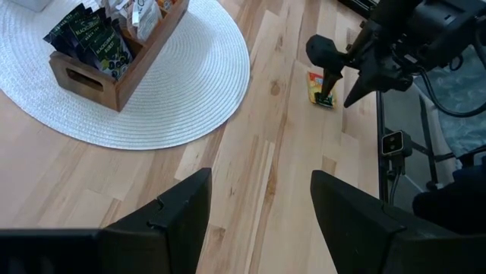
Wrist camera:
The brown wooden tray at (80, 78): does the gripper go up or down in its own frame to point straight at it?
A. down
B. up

B.

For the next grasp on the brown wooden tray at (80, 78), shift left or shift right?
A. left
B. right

A.

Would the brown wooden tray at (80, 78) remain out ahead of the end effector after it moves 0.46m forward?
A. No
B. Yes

A.

